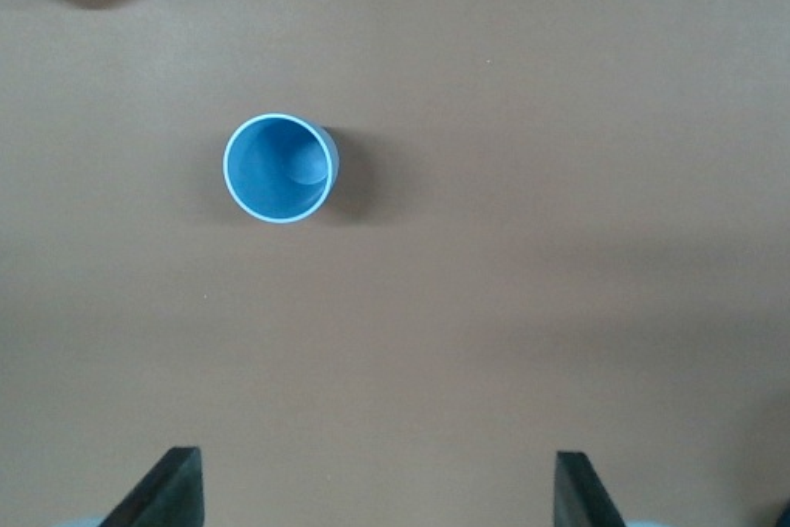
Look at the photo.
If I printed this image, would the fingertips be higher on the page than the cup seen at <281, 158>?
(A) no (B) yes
A

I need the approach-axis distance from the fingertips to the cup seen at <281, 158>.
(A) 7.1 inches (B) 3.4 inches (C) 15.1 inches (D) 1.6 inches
C

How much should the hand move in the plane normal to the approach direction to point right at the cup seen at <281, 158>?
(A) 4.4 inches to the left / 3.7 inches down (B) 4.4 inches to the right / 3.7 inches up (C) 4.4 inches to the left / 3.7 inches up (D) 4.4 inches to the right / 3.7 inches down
C

